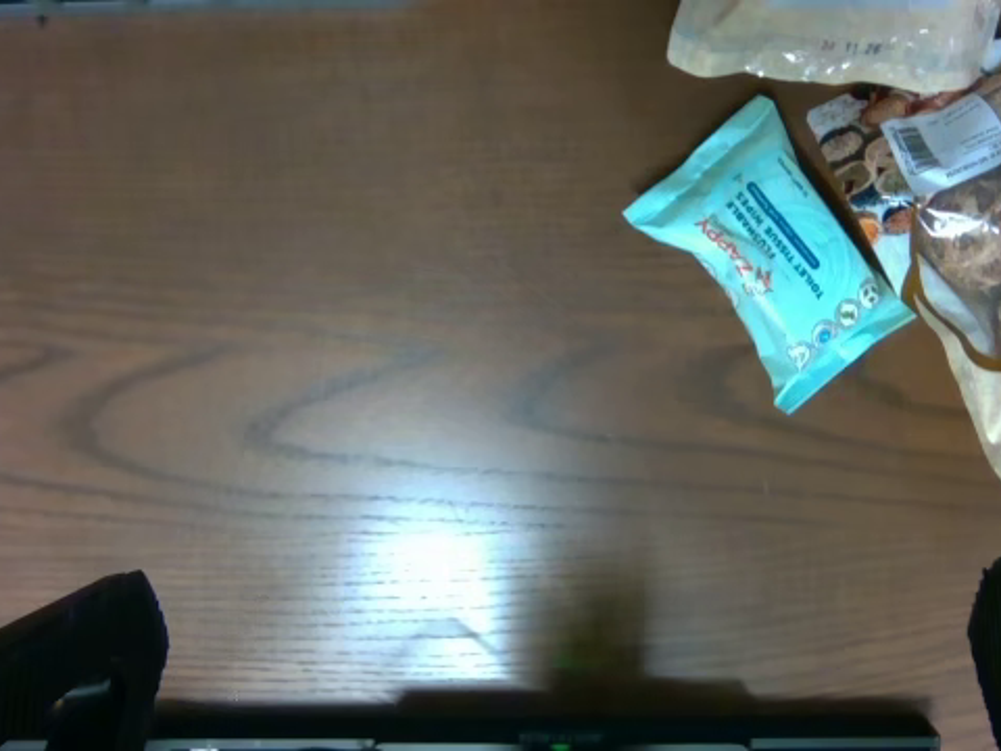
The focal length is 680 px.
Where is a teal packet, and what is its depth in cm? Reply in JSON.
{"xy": [737, 209], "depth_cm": 30.4}
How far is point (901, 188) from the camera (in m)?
0.30
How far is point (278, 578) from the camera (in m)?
0.37
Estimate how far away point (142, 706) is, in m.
0.09
